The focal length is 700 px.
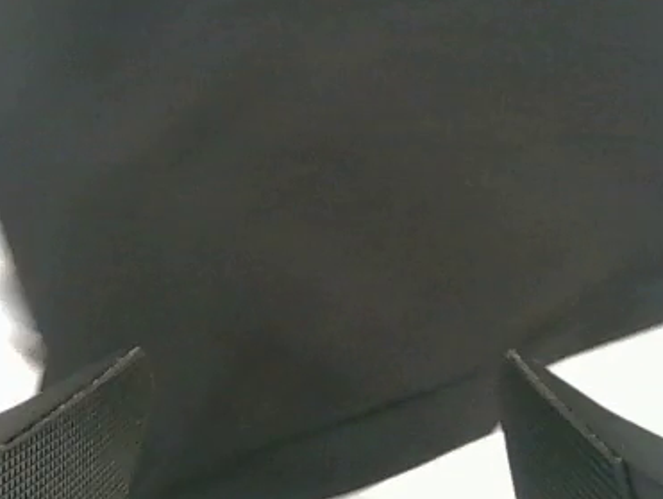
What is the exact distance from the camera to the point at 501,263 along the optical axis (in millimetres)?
305

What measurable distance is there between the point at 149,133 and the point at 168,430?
0.443 feet

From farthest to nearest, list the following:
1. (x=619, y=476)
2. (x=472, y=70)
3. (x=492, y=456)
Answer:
(x=492, y=456) > (x=472, y=70) > (x=619, y=476)

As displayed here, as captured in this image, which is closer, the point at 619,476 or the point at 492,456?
the point at 619,476

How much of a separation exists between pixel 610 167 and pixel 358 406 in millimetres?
152

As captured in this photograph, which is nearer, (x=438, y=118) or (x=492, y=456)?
(x=438, y=118)

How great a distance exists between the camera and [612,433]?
9.5 cm

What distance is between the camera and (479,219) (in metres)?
0.303

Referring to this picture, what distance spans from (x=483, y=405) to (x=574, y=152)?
0.116 meters

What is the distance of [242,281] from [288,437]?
7.5 cm

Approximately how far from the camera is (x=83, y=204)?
1.030 ft

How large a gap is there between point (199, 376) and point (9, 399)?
0.104m

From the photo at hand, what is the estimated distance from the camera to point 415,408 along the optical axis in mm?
310

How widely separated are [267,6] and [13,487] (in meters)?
0.249

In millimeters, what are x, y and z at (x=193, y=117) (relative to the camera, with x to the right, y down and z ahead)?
(-59, -56, 305)

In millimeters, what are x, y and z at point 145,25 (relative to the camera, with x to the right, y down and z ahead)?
(-79, -95, 304)

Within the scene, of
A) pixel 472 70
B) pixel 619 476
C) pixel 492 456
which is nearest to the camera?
pixel 619 476

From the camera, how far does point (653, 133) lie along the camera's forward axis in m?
0.297

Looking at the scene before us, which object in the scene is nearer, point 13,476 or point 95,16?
point 13,476

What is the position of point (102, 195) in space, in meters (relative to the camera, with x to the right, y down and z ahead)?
(-0.101, -0.023, 0.312)

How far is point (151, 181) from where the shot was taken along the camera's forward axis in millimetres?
310

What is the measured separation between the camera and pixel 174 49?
303mm

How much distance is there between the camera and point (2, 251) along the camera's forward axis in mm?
333
